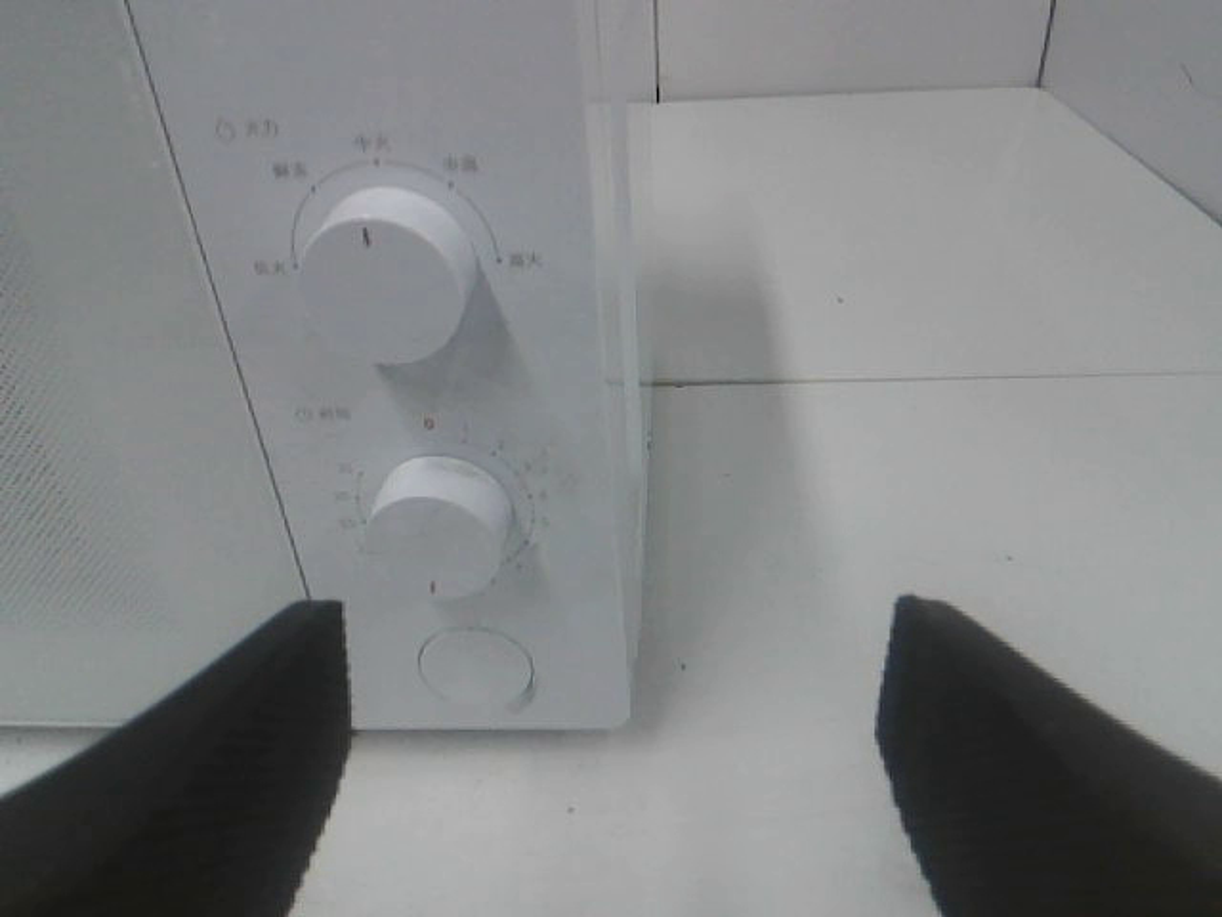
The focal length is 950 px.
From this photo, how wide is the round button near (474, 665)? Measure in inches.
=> Roughly 1.4 inches.
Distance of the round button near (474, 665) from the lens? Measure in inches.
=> Roughly 11.8 inches.
